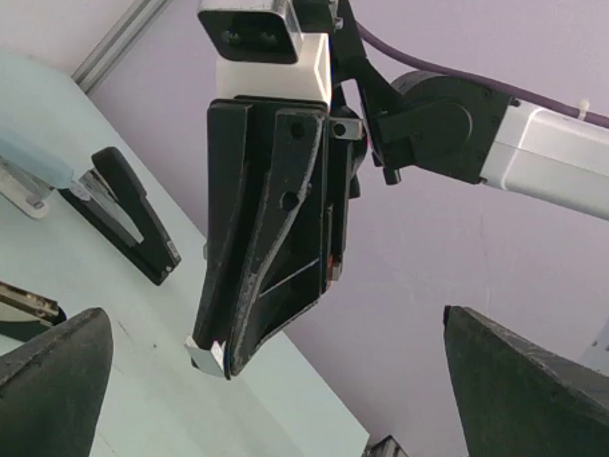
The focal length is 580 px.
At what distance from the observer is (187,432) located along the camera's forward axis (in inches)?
18.69

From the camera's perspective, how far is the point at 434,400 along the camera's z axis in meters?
0.81

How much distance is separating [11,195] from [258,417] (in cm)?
32.3

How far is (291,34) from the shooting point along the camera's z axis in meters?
0.26

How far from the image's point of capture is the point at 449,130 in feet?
1.14

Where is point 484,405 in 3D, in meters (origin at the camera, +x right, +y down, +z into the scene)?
(0.038, 0.037, 0.121)

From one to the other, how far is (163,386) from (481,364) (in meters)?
0.42

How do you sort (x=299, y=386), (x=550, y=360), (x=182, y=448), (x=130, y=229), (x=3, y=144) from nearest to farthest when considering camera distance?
(x=550, y=360)
(x=182, y=448)
(x=3, y=144)
(x=130, y=229)
(x=299, y=386)

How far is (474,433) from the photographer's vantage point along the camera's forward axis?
0.13 metres

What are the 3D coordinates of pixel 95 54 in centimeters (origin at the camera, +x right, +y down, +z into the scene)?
(-32.7, -27.1, 89.2)

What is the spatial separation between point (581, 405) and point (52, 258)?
49.6 centimetres

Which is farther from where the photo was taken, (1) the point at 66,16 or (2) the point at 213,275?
(1) the point at 66,16

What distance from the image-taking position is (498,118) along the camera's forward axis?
0.35 metres

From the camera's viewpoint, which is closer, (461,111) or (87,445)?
(87,445)

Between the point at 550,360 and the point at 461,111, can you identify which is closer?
the point at 550,360

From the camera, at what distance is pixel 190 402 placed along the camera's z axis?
1.670 feet

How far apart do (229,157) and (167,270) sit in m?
0.37

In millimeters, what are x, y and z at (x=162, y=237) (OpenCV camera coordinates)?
(-154, 10, 613)

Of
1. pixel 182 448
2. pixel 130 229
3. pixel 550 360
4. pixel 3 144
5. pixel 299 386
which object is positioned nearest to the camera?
pixel 550 360

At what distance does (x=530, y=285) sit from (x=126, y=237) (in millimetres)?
528

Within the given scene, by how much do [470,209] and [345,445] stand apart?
356 millimetres

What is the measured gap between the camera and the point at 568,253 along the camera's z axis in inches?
30.21

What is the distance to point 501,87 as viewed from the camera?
1.163ft
